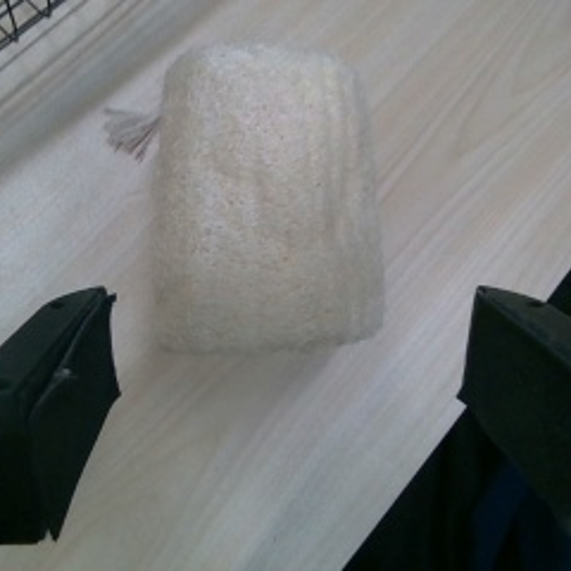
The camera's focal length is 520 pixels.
Jaw opening for the loofah @ (265, 203)? ~60 mm
Quick one: depth of the loofah @ (265, 203)? ~124 mm
